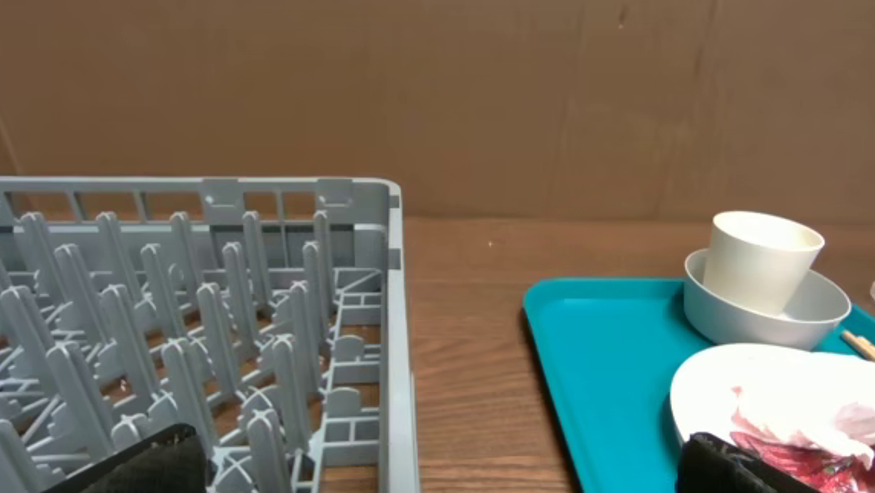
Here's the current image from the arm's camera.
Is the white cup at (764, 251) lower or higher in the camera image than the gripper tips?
In the camera image, the white cup at (764, 251) appears higher than the gripper tips.
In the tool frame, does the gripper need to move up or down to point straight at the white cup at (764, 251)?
Move down.
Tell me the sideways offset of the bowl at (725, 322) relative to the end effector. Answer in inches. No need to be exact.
Approximately 9 in right.
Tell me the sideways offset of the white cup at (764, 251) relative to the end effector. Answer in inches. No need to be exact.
Approximately 9 in right.
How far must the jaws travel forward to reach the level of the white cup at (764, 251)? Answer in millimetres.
Around 267 mm forward.
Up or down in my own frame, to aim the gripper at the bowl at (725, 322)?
Shift down.
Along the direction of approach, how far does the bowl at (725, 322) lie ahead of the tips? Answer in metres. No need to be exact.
The bowl at (725, 322) is 0.26 m ahead.
